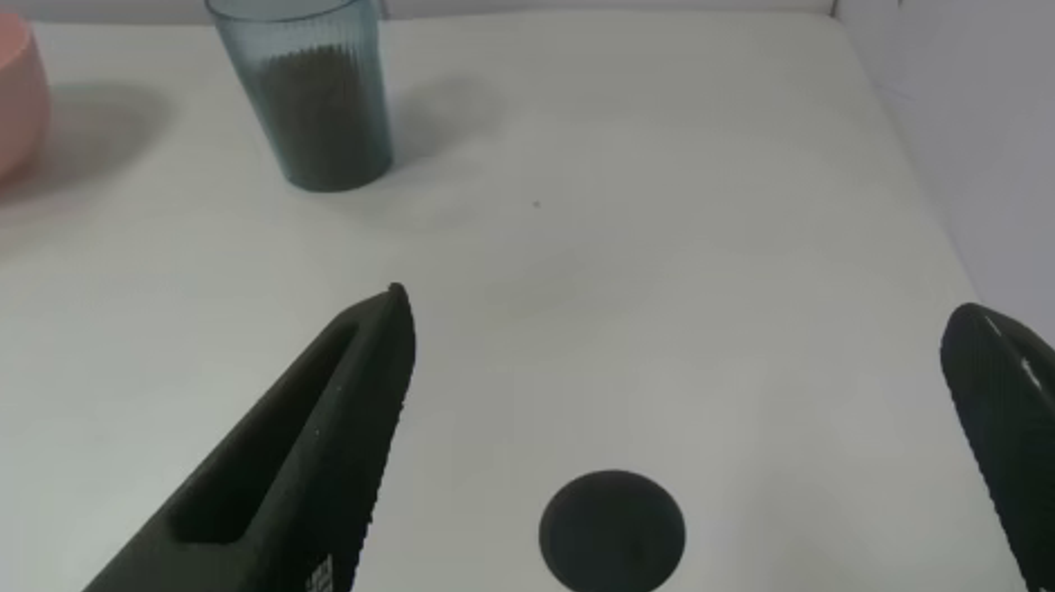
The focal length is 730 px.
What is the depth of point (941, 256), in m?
0.418
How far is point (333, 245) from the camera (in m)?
0.412
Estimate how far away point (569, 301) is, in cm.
38.3
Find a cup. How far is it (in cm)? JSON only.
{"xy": [306, 77], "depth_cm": 38.9}
